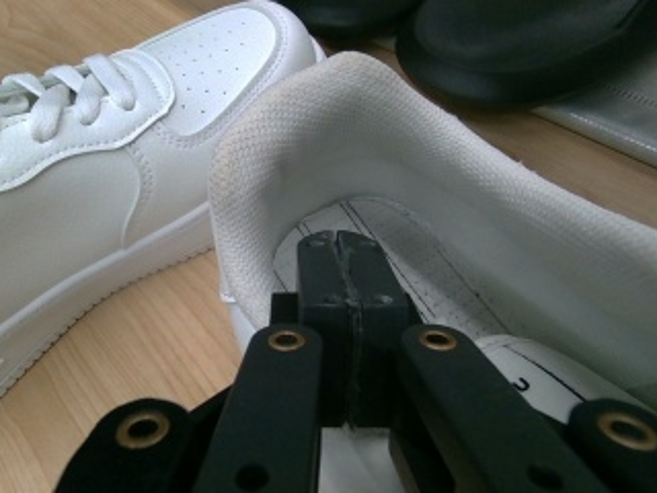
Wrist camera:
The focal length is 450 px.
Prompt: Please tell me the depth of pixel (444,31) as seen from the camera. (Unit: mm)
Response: 197 millimetres

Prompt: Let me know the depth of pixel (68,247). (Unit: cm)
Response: 16.2 centimetres

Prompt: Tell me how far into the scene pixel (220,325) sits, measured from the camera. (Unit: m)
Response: 0.189 metres

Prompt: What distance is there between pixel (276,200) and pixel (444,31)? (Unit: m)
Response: 0.126 metres

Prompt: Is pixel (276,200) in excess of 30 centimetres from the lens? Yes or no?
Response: no

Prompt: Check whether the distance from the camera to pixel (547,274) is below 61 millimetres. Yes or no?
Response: no

